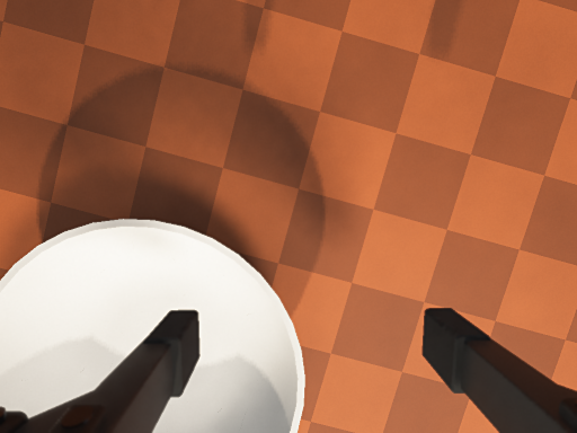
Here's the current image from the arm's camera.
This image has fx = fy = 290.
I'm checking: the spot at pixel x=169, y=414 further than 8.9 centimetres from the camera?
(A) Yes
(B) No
A
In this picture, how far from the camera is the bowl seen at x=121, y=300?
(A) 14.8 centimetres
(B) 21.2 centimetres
A
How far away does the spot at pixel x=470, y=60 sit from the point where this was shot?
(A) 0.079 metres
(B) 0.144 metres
B
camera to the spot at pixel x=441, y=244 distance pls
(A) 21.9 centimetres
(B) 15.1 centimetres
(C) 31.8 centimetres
B
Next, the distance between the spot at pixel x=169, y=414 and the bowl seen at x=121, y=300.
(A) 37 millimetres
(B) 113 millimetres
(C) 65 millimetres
C
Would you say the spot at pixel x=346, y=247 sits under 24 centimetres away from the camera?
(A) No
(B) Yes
B
